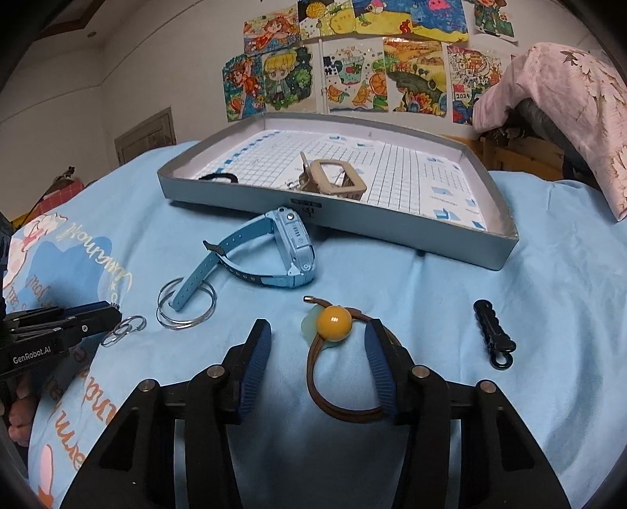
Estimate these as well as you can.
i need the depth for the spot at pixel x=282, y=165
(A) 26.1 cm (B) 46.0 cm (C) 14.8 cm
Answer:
(A)
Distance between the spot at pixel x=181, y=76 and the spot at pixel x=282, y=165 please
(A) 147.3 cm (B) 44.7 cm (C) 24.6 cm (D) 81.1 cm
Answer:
(A)
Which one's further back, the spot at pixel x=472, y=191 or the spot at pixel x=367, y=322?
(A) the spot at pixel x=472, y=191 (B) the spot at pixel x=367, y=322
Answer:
(A)
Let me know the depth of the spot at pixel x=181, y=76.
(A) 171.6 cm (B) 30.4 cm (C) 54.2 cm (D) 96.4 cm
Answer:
(D)
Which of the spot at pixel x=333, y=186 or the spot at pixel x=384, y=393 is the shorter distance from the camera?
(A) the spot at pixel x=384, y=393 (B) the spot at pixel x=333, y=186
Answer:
(A)
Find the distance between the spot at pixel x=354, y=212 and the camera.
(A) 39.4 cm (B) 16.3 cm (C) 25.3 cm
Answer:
(B)
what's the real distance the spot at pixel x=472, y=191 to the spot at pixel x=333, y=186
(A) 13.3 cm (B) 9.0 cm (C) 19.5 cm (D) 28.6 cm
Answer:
(C)
